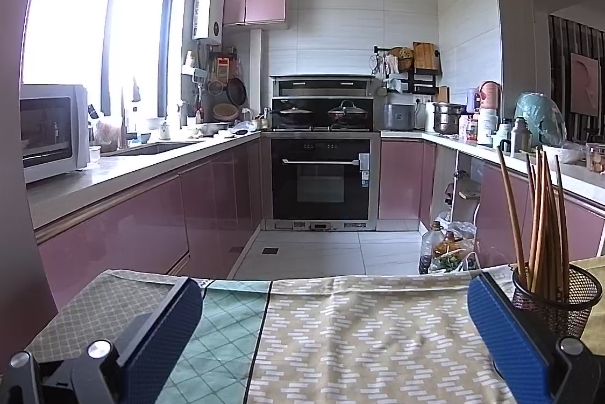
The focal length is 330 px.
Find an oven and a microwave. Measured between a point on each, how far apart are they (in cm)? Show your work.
Oven: pixel (321, 180), depth: about 255.4 cm
Microwave: pixel (52, 132), depth: about 63.0 cm
Offset across the image: about 65.7 cm
Depth offset = 255.4 - 63.0 = 192.4 cm
Distance = sqrt(offset across the image^2 + depth offset^2) = sqrt(65.7^2 + 192.4^2) = 203.3 cm
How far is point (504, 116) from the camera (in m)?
1.778
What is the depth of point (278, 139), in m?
2.472
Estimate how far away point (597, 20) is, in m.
2.616
